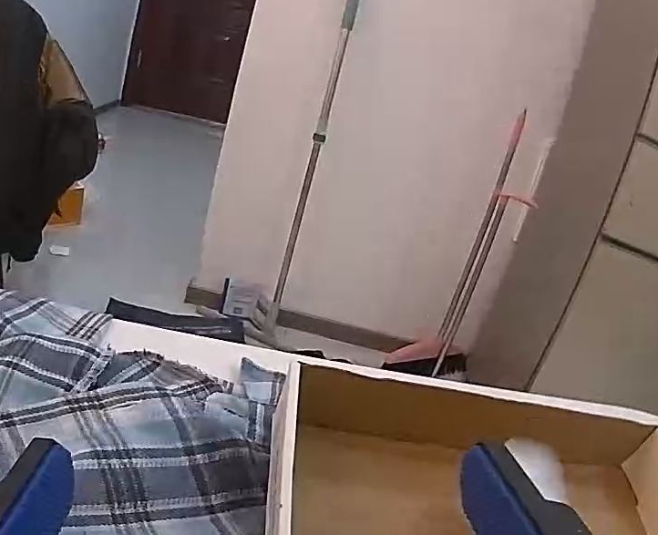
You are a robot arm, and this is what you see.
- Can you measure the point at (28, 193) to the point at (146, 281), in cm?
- Close to 69.6 cm.
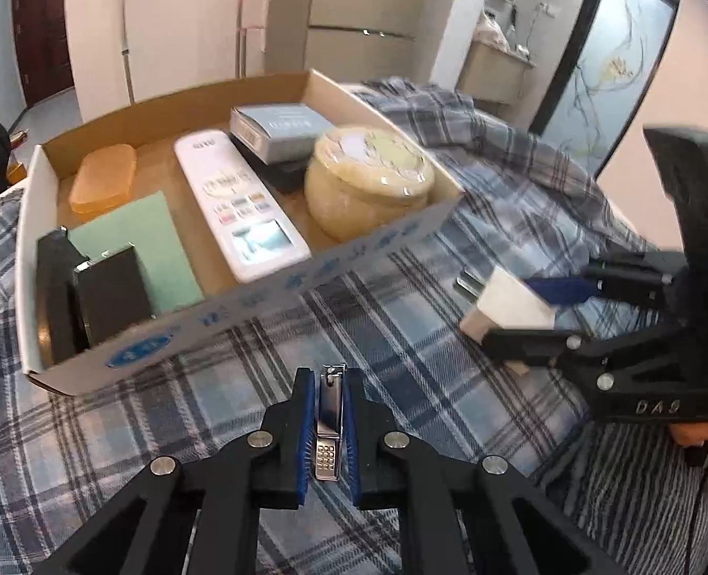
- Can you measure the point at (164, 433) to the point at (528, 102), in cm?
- Close to 274.9 cm.
